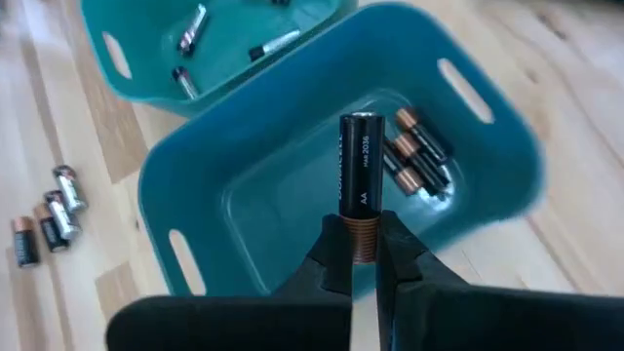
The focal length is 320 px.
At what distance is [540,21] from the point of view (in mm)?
240

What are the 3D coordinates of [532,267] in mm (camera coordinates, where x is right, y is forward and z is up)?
(142, 206, -58)

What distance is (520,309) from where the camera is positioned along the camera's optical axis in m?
0.034

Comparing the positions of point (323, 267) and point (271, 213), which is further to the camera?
point (271, 213)

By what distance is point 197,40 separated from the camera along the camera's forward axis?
30.4cm

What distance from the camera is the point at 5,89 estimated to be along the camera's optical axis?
36.6 centimetres

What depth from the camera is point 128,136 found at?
309 mm

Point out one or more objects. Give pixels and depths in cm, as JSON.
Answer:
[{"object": "dark battery", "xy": [356, 167], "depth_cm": 9.6}]

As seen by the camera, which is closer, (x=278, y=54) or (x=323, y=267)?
(x=323, y=267)

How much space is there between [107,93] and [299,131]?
224mm

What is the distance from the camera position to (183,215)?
0.219 m

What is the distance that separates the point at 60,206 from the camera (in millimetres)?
293

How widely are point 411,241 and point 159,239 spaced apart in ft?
0.535

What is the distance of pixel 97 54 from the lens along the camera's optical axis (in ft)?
0.757

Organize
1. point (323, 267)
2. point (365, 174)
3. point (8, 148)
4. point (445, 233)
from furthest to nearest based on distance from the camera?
point (8, 148)
point (445, 233)
point (365, 174)
point (323, 267)

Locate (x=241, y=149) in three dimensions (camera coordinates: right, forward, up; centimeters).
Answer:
(-5.8, 24.1, 2.2)

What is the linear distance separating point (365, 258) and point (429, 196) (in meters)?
0.163

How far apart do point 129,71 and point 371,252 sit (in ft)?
0.857
